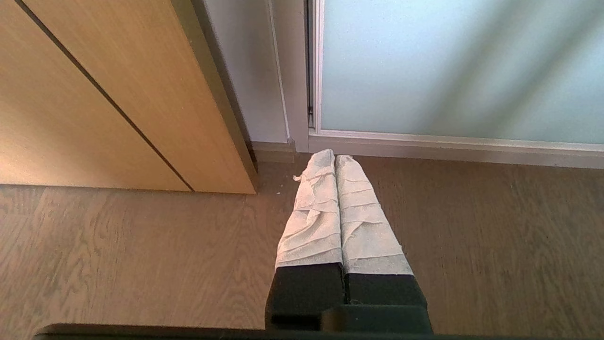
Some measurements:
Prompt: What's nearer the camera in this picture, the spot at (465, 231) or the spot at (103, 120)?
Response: The spot at (103, 120).

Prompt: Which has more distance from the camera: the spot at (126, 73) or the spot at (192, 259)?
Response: The spot at (192, 259).

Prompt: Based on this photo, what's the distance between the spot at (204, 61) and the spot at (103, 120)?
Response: 22.0 centimetres.

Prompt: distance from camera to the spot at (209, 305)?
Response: 64.1 centimetres.

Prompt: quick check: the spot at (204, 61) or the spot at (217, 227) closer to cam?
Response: The spot at (204, 61).

